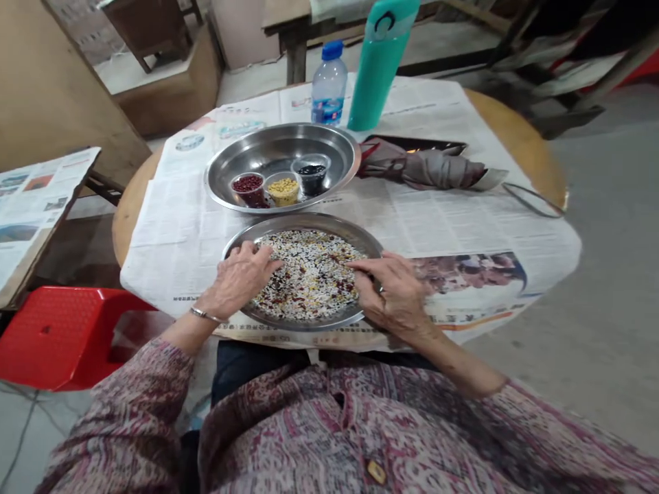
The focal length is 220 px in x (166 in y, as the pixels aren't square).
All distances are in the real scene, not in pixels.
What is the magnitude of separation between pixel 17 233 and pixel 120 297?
0.60m

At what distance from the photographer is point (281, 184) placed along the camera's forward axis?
395 mm

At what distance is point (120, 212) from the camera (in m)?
0.42

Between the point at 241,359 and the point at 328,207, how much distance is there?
1.269ft

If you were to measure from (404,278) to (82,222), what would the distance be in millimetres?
1692

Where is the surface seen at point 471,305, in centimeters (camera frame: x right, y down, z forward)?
(17.2, 10.4, 38.8)

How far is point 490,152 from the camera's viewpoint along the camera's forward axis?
20.27 inches

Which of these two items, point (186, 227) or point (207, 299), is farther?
point (186, 227)

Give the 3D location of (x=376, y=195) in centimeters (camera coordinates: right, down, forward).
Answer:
(7.4, -12.1, 46.1)

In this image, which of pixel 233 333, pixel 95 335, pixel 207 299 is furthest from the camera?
pixel 95 335

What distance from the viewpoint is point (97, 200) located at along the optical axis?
3.432ft

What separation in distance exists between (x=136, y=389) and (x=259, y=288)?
19.8 centimetres

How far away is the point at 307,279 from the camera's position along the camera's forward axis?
0.36 m

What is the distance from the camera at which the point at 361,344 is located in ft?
1.12

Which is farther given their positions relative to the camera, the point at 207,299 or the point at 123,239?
the point at 123,239

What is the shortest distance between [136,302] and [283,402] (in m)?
0.46

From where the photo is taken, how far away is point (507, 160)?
507 mm

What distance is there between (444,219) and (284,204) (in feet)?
0.82

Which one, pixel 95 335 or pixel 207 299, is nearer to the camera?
pixel 207 299

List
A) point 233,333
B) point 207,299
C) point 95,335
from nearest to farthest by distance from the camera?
point 207,299 → point 233,333 → point 95,335

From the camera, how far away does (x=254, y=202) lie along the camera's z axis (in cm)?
41.2

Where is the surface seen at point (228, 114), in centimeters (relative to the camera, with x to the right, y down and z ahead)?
(-27.8, -51.1, 58.9)

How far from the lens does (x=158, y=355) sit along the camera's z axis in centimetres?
18.8
